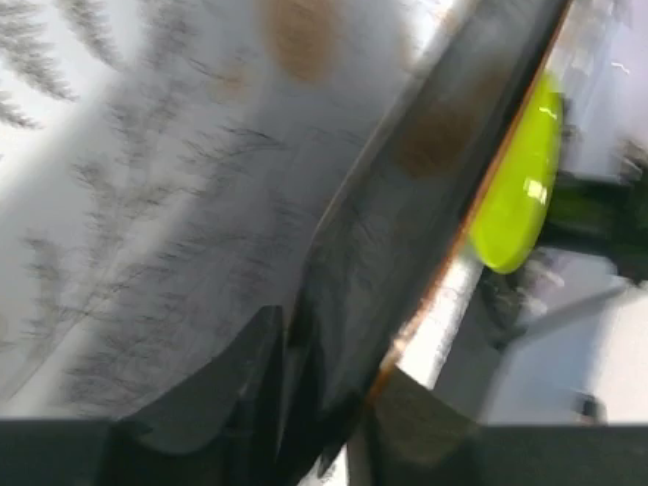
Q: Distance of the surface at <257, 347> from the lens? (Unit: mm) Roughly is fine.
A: 111 mm.
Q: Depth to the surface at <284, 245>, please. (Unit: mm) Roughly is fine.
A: Roughly 229 mm.
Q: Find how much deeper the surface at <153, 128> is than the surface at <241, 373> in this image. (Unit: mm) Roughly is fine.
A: 74 mm, approximately.
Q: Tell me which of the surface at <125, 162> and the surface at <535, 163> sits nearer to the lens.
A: The closer one is the surface at <125, 162>.
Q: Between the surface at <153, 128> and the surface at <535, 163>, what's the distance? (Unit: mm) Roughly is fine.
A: Just about 306 mm.
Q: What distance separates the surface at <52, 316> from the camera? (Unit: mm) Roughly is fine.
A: Roughly 154 mm.
